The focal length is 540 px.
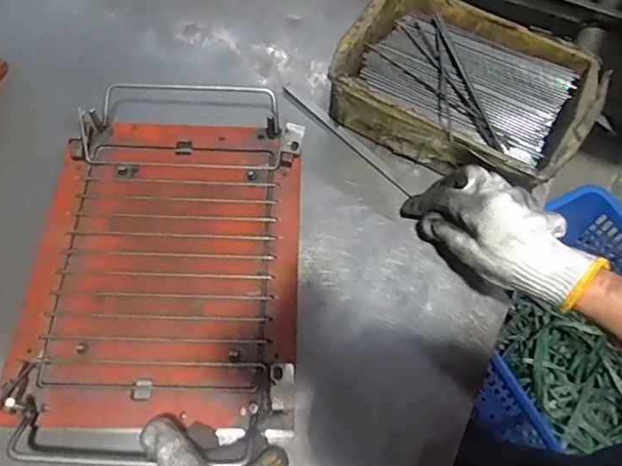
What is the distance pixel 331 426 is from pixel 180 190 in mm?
264

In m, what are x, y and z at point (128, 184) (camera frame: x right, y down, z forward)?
(-0.184, -0.049, 0.540)

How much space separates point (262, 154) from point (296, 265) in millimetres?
127

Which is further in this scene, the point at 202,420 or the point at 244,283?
the point at 244,283

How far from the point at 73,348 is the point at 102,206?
0.14 metres

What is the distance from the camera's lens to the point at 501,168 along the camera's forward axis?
1.637ft

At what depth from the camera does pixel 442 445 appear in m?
0.46

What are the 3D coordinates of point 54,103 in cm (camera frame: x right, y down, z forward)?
(-28.4, -14.3, 58.8)

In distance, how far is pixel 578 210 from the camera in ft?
3.52

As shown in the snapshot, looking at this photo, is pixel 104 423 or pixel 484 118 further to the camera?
pixel 484 118

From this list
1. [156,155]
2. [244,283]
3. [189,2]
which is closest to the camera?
[244,283]

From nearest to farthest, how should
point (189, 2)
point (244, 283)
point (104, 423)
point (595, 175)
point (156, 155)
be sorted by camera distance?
1. point (104, 423)
2. point (244, 283)
3. point (156, 155)
4. point (189, 2)
5. point (595, 175)

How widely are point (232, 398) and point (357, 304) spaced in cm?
14.0

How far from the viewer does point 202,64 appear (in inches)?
25.12

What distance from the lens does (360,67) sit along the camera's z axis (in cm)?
56.6

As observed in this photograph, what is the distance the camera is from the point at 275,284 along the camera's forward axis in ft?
1.64

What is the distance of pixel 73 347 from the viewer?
465 mm

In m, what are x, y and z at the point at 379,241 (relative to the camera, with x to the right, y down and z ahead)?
(0.069, 0.008, 0.540)

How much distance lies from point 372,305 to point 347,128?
0.656 ft

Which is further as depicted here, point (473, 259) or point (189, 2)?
point (189, 2)

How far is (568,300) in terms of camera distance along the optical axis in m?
0.43

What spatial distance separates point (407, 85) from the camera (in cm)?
56.0

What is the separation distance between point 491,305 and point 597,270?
0.347ft
